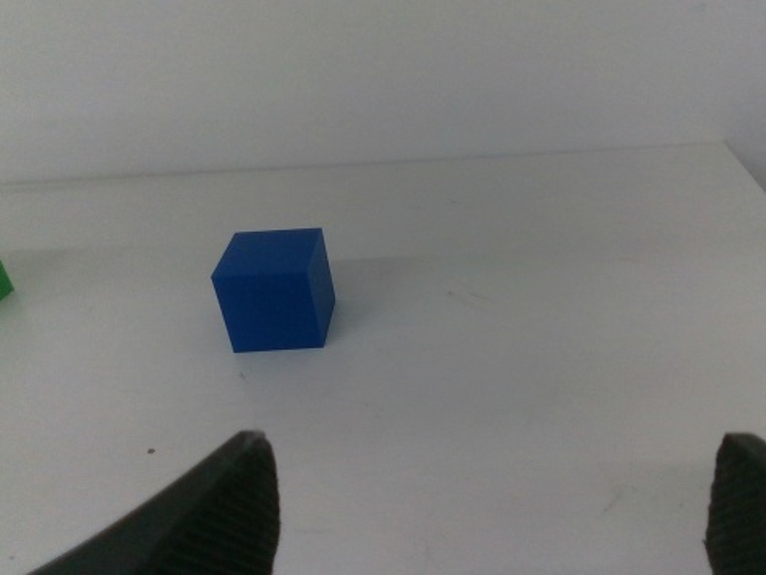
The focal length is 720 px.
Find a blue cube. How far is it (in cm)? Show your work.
Pixel: (272, 273)
Opposite edges: (215, 293), (333, 286)
Span in pixels = √((333 - 215)² + (293 - 286)²) = 118 px
Real span ≈ 6.8 cm
Depth = focal length × real span / span in pixels = 720 × 6.8 / 118 = 41.5 cm
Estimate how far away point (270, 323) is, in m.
0.398
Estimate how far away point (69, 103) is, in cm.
63.3
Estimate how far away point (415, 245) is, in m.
0.508
